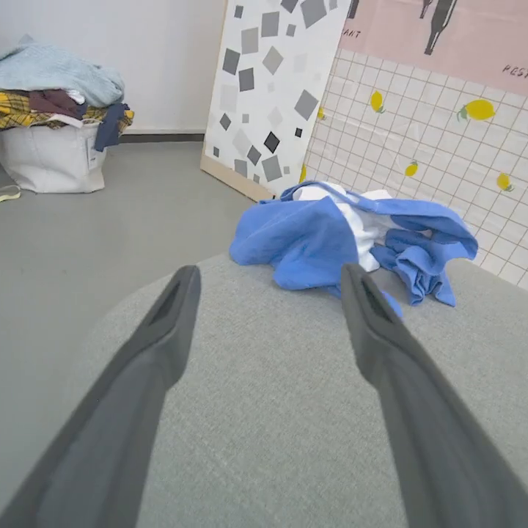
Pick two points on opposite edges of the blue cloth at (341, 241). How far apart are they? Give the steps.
Real span ≈ 24.1 cm
Edge pixels: (238, 224), (447, 260)
Span in pixels = √((447 - 238)² + (260 - 224)²) = 212 px
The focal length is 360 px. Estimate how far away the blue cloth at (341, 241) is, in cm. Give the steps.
Depth = focal length × real span / span in pixels = 360 × 24.1 / 212 = 40.9 cm
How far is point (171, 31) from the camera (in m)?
1.598
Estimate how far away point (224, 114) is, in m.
1.459
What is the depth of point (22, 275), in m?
0.858
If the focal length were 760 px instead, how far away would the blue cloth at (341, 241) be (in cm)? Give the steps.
Depth = focal length × real span / span in pixels = 760 × 24.1 / 212 = 86.4 cm
